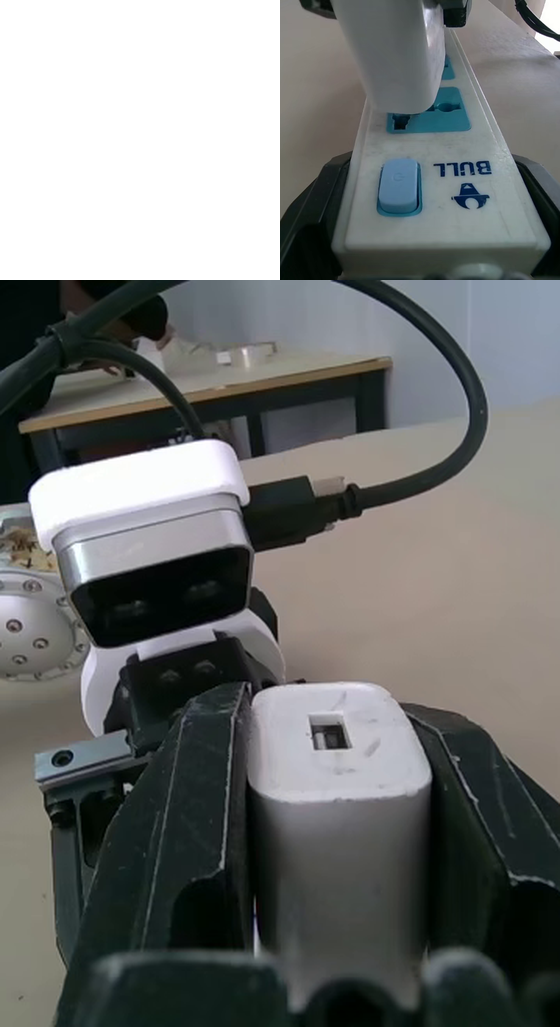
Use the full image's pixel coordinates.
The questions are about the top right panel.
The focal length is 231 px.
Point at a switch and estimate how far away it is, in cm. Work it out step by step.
Position in the image: (399, 186)
Opposite edges: (379, 185), (418, 186)
Span in the image = √((418 − 379)² + (186 − 185)²) = 39 px
Physical span ≈ 1.1 cm
Distance = focal length × physical span ÷ span in the image = 231 × 1.1 ÷ 39 = 6.5 cm
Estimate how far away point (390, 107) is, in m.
0.075
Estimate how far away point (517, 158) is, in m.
0.081
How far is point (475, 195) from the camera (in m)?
0.066
